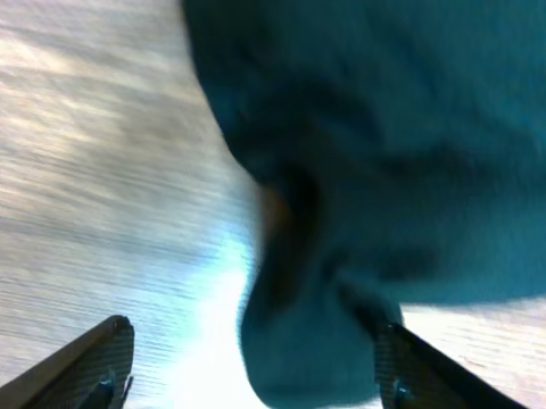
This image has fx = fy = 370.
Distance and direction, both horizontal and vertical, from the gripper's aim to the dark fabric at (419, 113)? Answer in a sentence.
I'd say 63 mm right and 43 mm up.

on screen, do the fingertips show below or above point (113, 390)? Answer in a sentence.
The fingertips appear above point (113, 390) in the photo.

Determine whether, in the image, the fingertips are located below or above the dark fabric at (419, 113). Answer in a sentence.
The fingertips appear below the dark fabric at (419, 113) in the image.

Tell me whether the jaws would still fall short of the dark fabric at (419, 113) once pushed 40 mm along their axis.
yes

